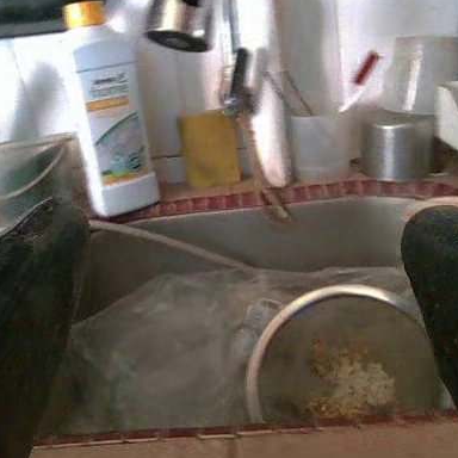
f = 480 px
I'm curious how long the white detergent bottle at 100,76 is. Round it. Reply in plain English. The maximum extent of the white detergent bottle at 100,76 is roughly 9 inches.
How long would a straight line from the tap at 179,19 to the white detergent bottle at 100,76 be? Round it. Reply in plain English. The Euclidean distance from the tap at 179,19 to the white detergent bottle at 100,76 measures 7 inches.
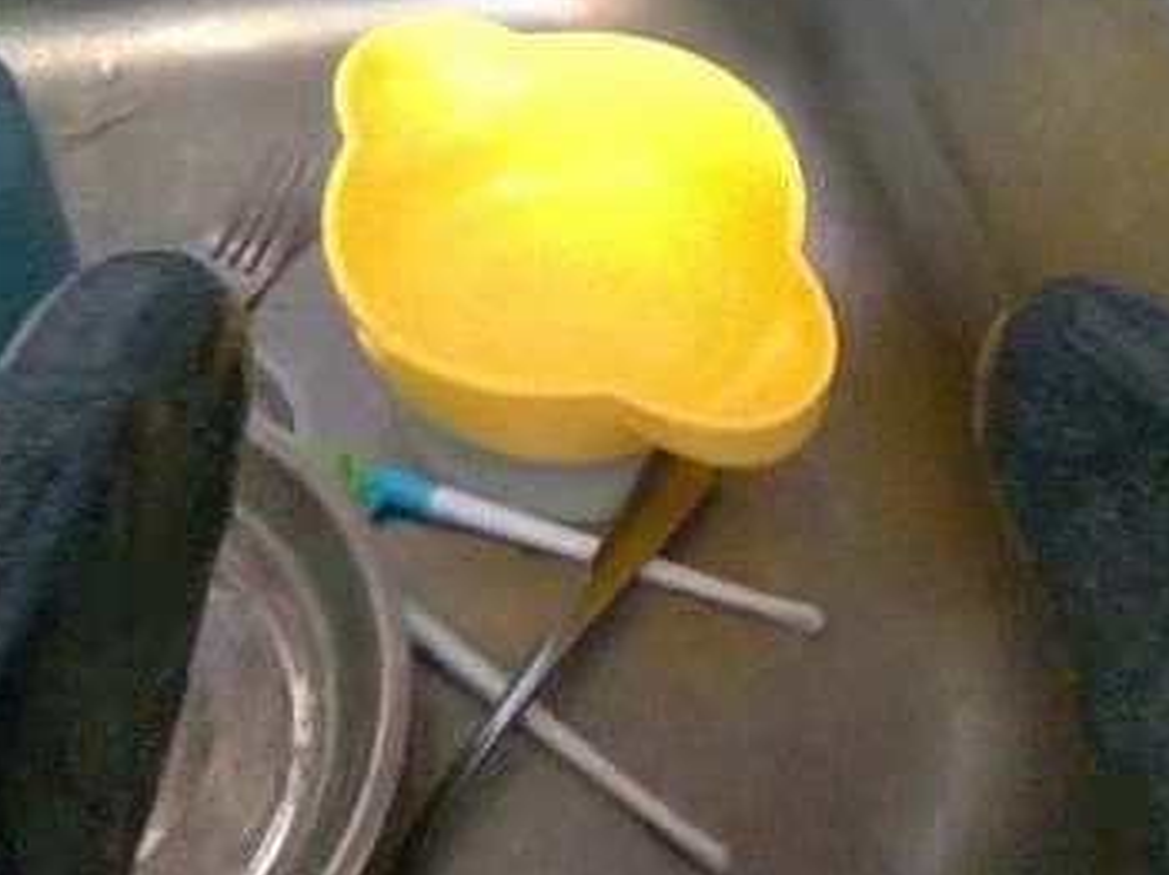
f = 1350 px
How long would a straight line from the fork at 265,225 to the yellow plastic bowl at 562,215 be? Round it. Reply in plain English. The Euclidean distance from the fork at 265,225 to the yellow plastic bowl at 562,215 measures 4 inches.
